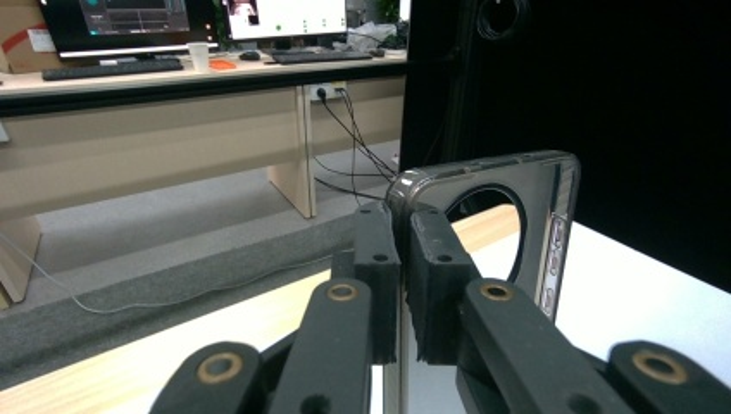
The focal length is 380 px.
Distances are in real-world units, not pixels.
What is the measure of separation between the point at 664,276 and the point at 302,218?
159.6 cm

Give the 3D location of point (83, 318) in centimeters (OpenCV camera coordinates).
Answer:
(-99.9, 39.3, 131.7)

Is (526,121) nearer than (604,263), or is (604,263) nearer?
(604,263)

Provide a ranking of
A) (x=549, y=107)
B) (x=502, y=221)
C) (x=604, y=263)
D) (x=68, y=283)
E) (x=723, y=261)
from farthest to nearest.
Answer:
1. (x=68, y=283)
2. (x=549, y=107)
3. (x=723, y=261)
4. (x=502, y=221)
5. (x=604, y=263)

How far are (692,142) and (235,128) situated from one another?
1.475 meters

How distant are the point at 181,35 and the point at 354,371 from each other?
189.0 centimetres

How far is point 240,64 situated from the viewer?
148.9cm

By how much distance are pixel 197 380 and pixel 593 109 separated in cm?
126.8

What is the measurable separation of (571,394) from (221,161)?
165.4cm

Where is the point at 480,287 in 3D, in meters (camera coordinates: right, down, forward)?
(0.022, 0.015, 0.072)

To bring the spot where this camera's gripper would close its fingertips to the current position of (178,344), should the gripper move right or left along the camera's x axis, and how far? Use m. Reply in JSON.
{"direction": "left", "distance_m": 0.223}

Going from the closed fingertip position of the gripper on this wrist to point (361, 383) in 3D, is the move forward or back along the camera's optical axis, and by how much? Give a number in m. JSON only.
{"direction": "back", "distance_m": 0.063}

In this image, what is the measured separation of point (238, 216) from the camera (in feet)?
6.348

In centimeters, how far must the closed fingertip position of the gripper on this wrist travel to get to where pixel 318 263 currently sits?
152.3

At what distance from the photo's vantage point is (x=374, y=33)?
1.877 m

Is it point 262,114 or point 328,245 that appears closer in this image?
point 262,114

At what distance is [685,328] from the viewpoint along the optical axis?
1.363 ft

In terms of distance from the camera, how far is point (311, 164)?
1.772 metres

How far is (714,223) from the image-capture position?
913mm

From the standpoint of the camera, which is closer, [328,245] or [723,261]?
[723,261]

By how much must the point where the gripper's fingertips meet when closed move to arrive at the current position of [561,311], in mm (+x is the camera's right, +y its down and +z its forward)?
(223, 116, 328)

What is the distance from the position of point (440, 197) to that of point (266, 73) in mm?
1055

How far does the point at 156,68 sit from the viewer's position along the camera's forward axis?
4.564 feet

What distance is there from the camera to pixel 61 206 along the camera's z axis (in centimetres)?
133.7

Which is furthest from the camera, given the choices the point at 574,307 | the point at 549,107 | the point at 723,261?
the point at 549,107

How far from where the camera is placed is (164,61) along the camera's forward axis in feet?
4.963

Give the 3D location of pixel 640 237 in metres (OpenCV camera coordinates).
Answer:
(0.790, 0.085, 1.065)
